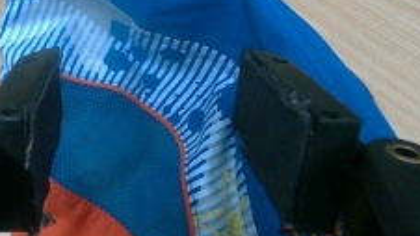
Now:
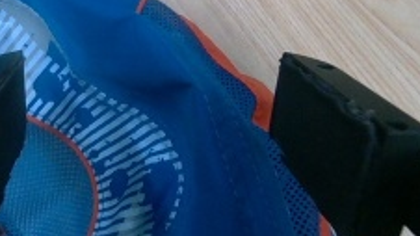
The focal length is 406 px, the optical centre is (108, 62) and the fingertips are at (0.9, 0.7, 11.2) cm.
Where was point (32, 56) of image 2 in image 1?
[98, 38]
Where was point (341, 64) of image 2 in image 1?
[349, 19]
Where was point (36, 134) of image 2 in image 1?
[114, 101]
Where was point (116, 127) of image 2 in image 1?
[181, 79]
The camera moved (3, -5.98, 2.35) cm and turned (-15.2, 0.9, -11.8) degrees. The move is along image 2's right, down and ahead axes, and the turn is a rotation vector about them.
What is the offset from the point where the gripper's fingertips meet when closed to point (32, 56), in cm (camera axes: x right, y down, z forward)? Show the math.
Match in image 1: (98, 38)
Lens distortion: small
Without the rotation = (98, 38) rotated by (15.2, -0.9, 11.8) degrees = (108, -76)
Disparity in y = -76 - 56 = -132 px
Pixels from centre = -76 - 62 = -138 px
Depth = (focal length * move down - pixels from centre * move ahead) / disparity = (406 * (-5.98) - (-138) * 2.35) / (-132) = (-2427.88 - (-324.3)) / (-132) = -2103.58 / (-132) = 15.9 cm
Right of the camera = (x - centre x) * depth / focal length = (32 - 108) * 15.9 / 406 = -3.0 cm
Down from the camera = (y - centre y) * depth / focal length = (56 - 62) * 15.9 / 406 = -0.2 cm
Offset = (right, down, depth) - fingertips = (-3.0, -0.2, 15.9) - (0.9, 0.7, 11.2) = (-3.9, -0.9, 4.7) cm
Would the fingertips close on that exact spot? no
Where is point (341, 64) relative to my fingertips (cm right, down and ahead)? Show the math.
Match in image 1: (349, 19)
Lens distortion: small
Without the rotation = (349, 19) rotated by (15.2, -0.9, 11.8) degrees = (367, -41)
Disparity in y = -41 - 64 = -105 px
Pixels from centre = -41 - 62 = -103 px
Depth = (focal length * move down - pixels from centre * move ahead) / disparity = (406 * (-5.98) - (-103) * 2.35) / (-105) = (-2427.88 - (-242.05)) / (-105) = -2185.83 / (-105) = 20.8 cm
Right of the camera = (x - centre x) * depth / focal length = (341 - 108) * 20.8 / 406 = 11.9 cm
Down from the camera = (y - centre y) * depth / focal length = (64 - 62) * 20.8 / 406 = 0.1 cm
Offset = (right, down, depth) - fingertips = (11.9, 0.1, 20.8) - (0.9, 0.7, 11.2) = (11.0, -0.6, 9.6) cm
Would the fingertips close on that exact spot? no
